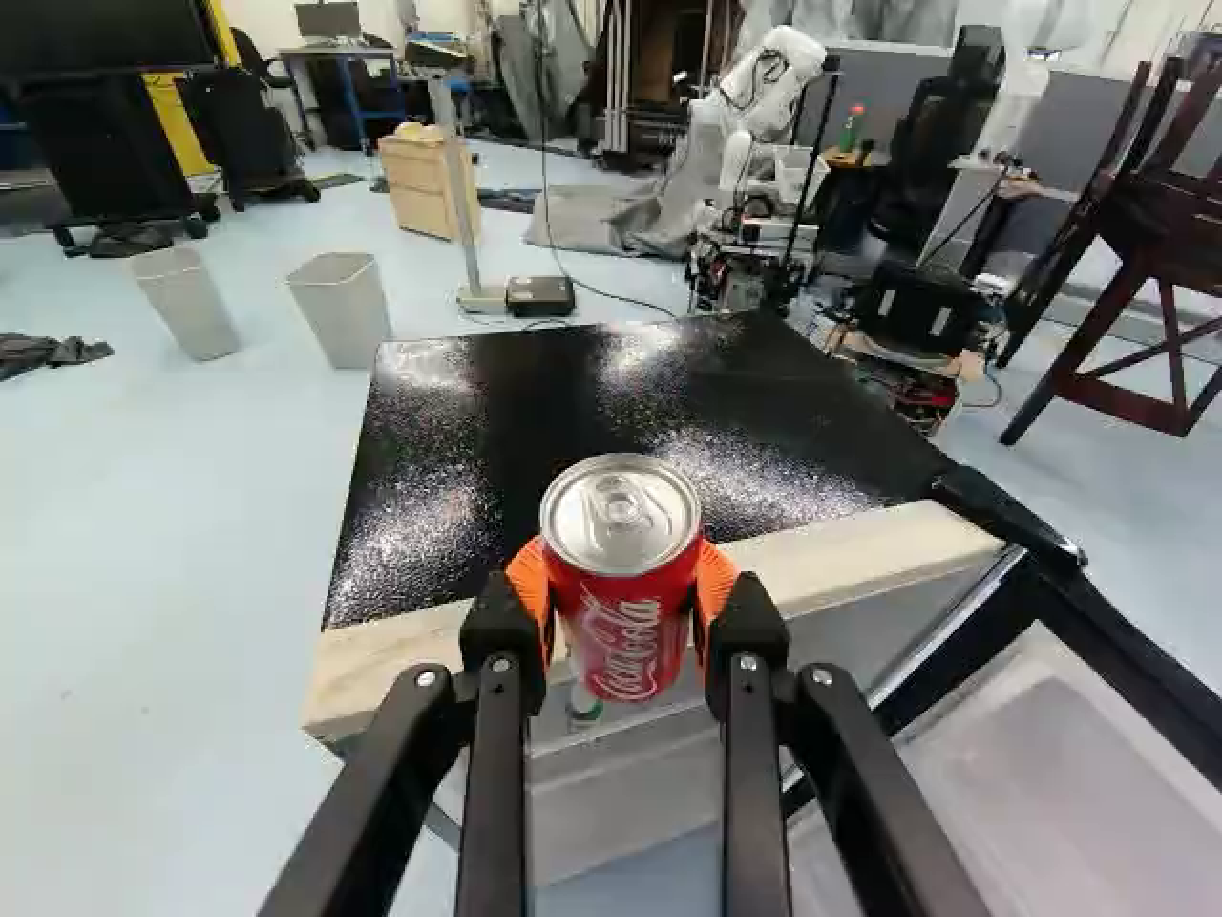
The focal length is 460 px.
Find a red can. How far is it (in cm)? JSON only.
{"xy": [621, 514], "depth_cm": 16.4}
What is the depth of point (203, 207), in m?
3.144
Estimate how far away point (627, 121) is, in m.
4.735
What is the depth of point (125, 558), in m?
1.157
